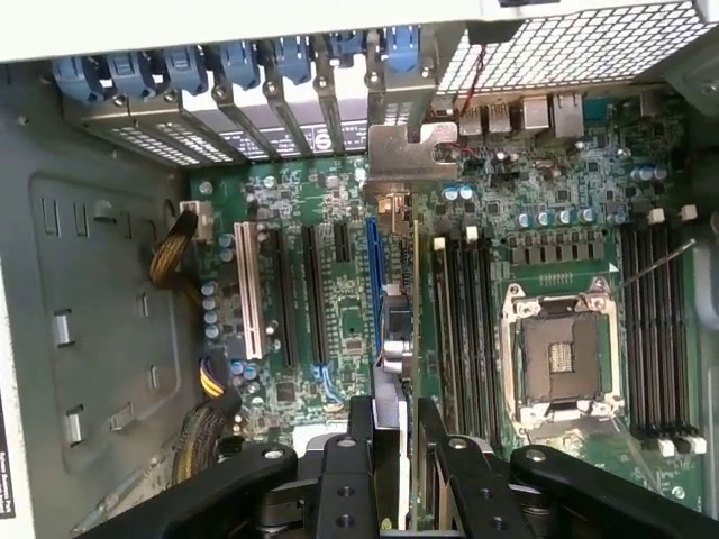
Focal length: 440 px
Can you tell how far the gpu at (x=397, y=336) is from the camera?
Somewhere near 14.6 cm.
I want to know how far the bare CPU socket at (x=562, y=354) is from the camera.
It's 28.7 cm away.
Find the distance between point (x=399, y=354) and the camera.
Roughly 14.5 cm from the viewpoint.
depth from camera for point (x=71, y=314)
Point (x=71, y=314) sits about 17.3 cm away.
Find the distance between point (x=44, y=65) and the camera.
Looks like 16.6 cm.
